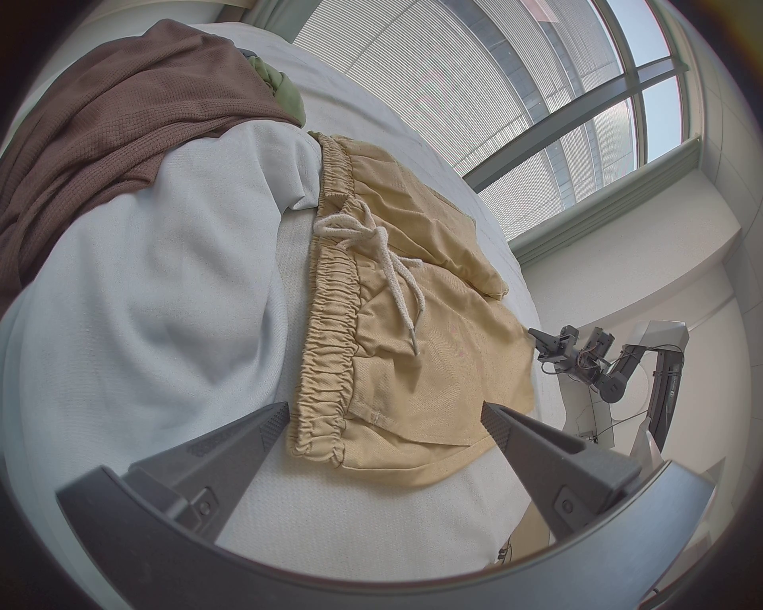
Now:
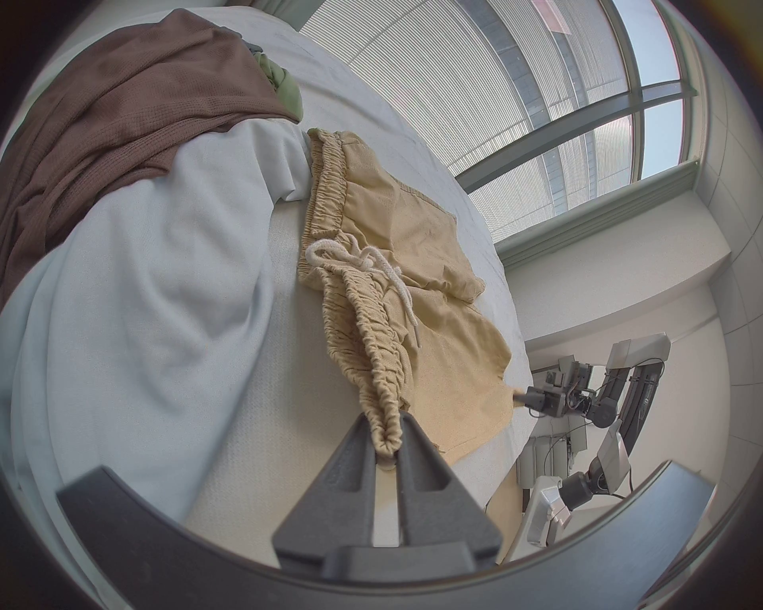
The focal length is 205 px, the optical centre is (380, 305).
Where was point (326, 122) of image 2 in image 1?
[331, 127]
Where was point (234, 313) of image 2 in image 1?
[240, 350]
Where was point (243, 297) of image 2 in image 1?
[249, 329]
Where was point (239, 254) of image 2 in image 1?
[241, 276]
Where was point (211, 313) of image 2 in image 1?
[210, 354]
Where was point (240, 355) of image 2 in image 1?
[251, 402]
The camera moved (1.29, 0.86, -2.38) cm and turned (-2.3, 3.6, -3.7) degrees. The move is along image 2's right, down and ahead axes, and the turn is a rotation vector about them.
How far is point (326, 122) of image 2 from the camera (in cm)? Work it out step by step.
In image 1: (331, 127)
Lens distortion: too large to triangulate
Depth by eye ≈ 25.6 cm
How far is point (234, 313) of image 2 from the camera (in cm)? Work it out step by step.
In image 1: (240, 350)
Lens distortion: too large to triangulate
Depth by eye ≈ 10.1 cm
